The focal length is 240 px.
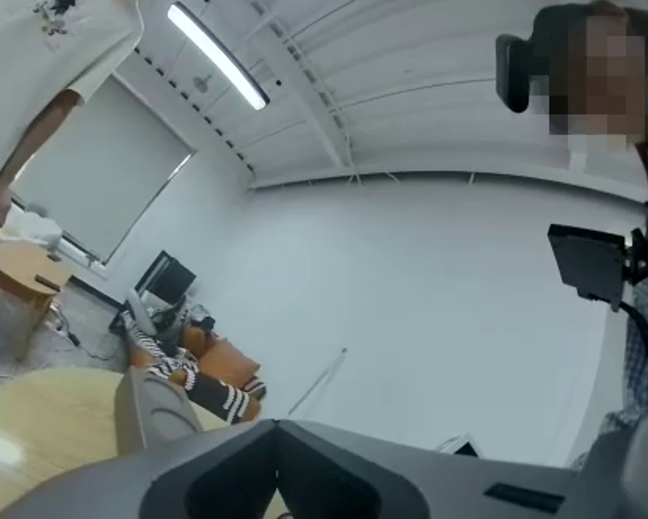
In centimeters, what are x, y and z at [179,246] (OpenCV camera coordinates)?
(-208.9, -25.1, 309.6)

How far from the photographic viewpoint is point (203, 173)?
3.260m

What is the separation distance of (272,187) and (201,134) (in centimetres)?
134.5

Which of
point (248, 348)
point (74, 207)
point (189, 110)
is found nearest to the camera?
point (248, 348)

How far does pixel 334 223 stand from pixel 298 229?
420mm

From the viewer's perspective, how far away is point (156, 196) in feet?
9.402

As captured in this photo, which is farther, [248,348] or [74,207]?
[74,207]

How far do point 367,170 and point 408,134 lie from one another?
485 millimetres

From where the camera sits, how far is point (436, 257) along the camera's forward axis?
1.539 meters

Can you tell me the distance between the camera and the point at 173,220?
3025mm

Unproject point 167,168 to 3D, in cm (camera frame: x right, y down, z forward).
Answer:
(-217.9, -141.8, 293.8)

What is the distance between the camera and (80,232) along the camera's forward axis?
2174 mm

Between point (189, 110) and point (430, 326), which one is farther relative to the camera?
point (189, 110)

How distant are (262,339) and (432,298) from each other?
1.255 m

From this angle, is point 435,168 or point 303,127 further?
point 303,127

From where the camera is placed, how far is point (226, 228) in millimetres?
3502

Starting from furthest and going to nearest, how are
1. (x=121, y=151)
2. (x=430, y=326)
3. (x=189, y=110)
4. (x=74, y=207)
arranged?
(x=189, y=110) > (x=121, y=151) > (x=74, y=207) > (x=430, y=326)

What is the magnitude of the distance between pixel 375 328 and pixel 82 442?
143.1cm

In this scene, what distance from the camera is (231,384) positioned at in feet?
4.281

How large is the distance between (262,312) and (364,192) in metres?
1.493

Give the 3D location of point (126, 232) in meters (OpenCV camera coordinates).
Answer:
(-2.698, -0.493, 2.637)

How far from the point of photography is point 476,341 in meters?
1.119

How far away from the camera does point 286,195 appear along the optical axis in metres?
3.115
